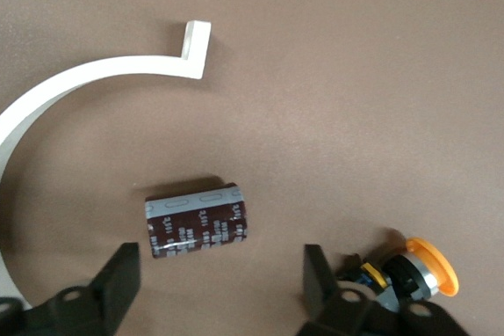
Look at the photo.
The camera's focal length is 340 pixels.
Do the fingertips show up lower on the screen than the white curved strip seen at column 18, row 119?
Yes.
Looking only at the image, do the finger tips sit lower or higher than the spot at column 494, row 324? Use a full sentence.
In the image, the finger tips appear higher than the spot at column 494, row 324.
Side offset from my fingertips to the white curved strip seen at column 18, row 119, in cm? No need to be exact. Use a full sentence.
To line the gripper up with the white curved strip seen at column 18, row 119, it needs to move 8 centimeters to the left.
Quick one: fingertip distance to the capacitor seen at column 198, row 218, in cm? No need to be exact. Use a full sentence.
The separation between the fingertips and the capacitor seen at column 198, row 218 measures 3 centimeters.
